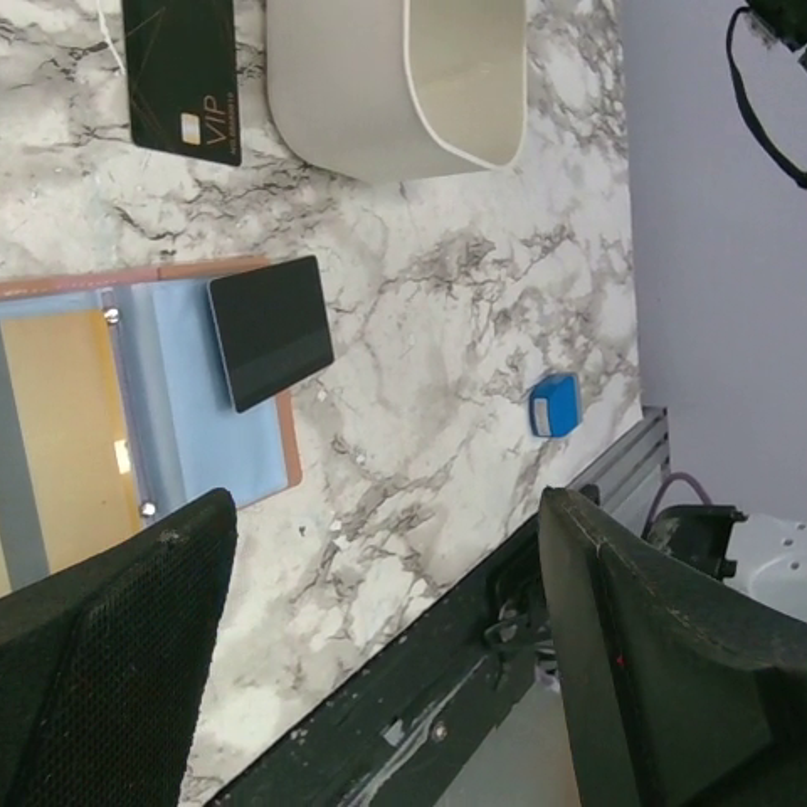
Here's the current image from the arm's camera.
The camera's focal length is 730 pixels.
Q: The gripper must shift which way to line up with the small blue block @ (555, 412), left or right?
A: right
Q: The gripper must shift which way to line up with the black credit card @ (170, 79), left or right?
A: left
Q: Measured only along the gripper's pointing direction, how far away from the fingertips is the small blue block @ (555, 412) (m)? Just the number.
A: 0.274
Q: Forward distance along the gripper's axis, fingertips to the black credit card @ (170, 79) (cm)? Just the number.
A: 19.6
